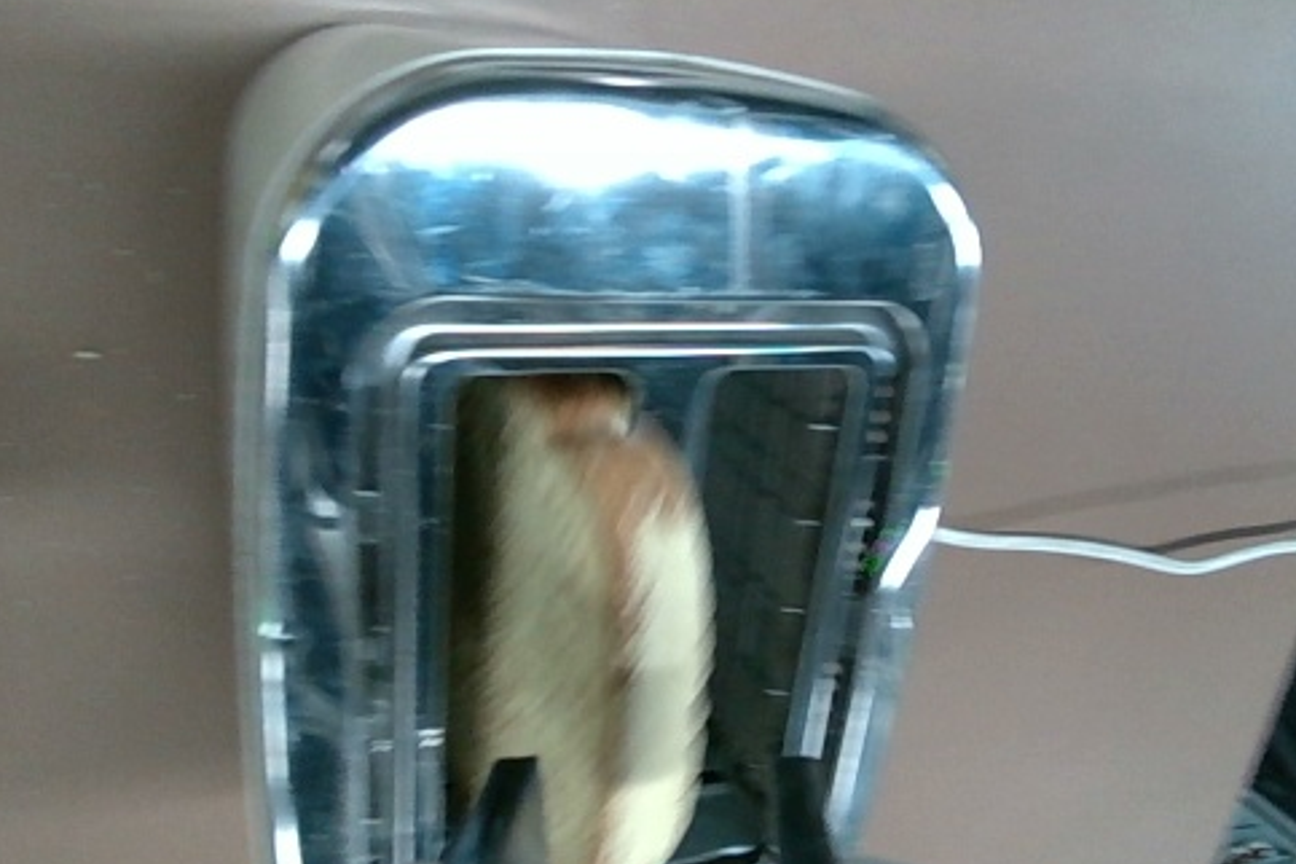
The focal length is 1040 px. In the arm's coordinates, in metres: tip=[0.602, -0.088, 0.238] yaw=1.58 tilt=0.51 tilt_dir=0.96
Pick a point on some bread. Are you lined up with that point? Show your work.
Bread: at (583, 551)
Spot straight below the gripper: (589, 699)
Offset right in the picture ≈ 0.003 m
Offset up in the picture ≈ 0.024 m
Picture right, in the arm's axes = (cos(yaw), sin(yaw)) = (cos(1.58), sin(1.58)) = (-0.009, 1.000)
Picture up, in the arm's axes = (-sin(yaw), cos(yaw)) = (-1.000, -0.009)
Move = offset right × picture right + offset up × picture up = 0.003 × (-0.009, 1.000) + 0.024 × (-1.000, -0.009) = (-0.024, 0.003) m
New position = tip + move = (0.602, -0.088) + (-0.024, 0.003) = (0.578, -0.085) m
Distance to move = √((-0.024)² + 0.003²) = 0.024 m
Lined up (within 0.02 m)? 0.024 ≥ 0.02, so no
